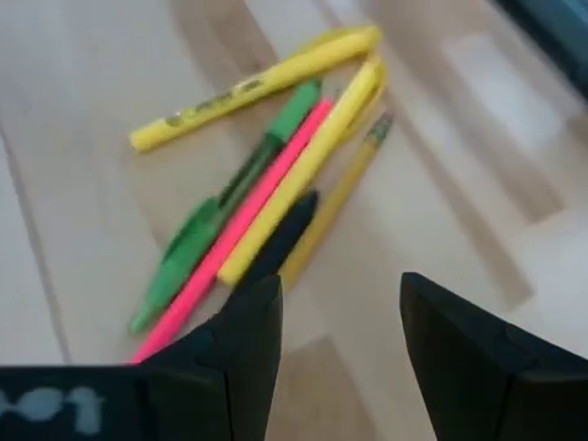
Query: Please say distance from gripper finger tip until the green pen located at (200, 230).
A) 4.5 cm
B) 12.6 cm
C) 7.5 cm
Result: C)
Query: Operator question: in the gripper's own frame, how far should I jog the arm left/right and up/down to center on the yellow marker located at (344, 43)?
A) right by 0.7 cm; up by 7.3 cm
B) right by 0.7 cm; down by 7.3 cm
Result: A)
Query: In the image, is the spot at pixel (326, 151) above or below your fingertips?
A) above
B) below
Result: A)
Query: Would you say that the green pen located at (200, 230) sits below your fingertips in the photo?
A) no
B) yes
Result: A)
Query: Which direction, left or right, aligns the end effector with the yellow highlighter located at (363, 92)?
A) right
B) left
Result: A)
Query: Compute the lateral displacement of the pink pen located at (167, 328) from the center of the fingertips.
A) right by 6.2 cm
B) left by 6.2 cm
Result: B)
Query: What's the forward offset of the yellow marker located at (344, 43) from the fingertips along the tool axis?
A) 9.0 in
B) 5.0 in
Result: B)
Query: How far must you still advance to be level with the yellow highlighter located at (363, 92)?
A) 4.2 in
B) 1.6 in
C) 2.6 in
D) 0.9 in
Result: A)
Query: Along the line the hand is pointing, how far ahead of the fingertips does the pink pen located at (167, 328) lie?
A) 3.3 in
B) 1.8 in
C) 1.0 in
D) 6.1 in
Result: C)
